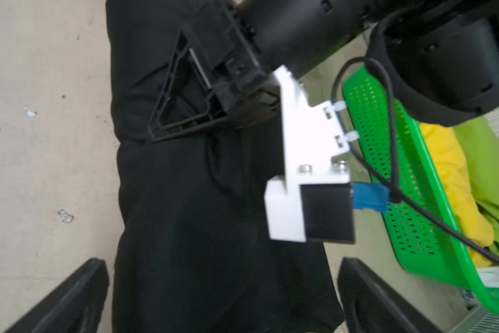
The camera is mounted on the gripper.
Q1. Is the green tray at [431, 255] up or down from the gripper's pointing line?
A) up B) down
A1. B) down

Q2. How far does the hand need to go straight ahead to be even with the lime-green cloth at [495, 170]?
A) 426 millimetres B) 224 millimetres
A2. B) 224 millimetres

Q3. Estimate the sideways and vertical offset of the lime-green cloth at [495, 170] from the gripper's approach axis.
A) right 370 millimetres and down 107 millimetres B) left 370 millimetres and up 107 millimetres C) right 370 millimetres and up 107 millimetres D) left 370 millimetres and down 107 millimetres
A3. A) right 370 millimetres and down 107 millimetres

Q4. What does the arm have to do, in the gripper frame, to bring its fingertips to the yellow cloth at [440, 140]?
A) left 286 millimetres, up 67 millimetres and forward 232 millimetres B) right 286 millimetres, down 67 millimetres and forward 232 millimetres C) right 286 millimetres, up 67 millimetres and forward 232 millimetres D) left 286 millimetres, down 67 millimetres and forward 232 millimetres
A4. B) right 286 millimetres, down 67 millimetres and forward 232 millimetres

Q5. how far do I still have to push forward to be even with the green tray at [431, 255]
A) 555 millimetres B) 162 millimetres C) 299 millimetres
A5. B) 162 millimetres

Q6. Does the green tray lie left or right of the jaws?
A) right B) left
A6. A) right

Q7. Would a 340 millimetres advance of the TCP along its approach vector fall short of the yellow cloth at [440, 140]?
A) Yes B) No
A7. B) No

